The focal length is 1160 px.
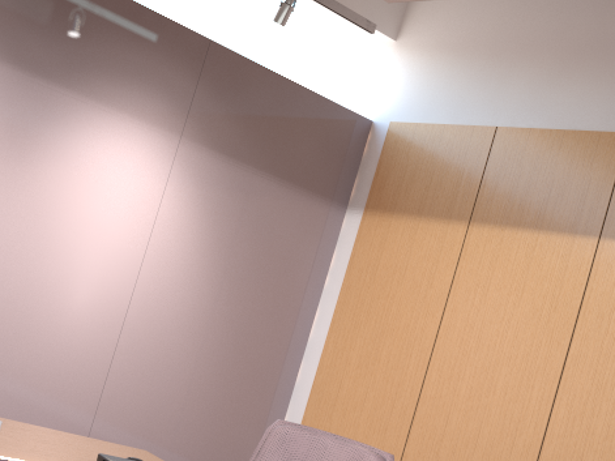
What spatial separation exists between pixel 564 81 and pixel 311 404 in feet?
9.57

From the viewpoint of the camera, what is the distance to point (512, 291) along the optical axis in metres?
7.29

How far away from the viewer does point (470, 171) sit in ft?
25.9

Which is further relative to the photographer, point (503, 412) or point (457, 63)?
point (457, 63)

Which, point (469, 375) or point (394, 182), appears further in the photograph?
point (394, 182)

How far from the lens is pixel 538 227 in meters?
7.29

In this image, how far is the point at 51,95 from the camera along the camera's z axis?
23.6 feet

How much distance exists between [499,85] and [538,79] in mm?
336

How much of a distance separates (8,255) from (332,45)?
312cm

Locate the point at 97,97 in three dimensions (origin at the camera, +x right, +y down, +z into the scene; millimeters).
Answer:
(-1312, -830, 7394)

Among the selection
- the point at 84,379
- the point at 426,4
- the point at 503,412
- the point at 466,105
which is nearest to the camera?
the point at 503,412

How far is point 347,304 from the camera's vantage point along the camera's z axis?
27.6 ft

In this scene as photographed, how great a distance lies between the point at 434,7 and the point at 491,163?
1557 mm

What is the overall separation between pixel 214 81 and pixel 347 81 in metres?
1.49

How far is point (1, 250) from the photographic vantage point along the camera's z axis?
7101mm

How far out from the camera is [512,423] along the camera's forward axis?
698 centimetres

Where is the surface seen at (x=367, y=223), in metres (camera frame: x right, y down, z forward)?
(0.44, -0.05, 8.52)

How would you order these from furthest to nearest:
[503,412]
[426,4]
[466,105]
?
[426,4]
[466,105]
[503,412]

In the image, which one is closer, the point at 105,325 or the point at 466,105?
the point at 105,325

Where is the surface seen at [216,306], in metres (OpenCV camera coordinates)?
(-0.63, 0.53, 8.11)

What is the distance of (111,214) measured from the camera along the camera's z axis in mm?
7533

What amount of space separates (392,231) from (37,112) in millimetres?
2615

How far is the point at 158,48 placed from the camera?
763 centimetres
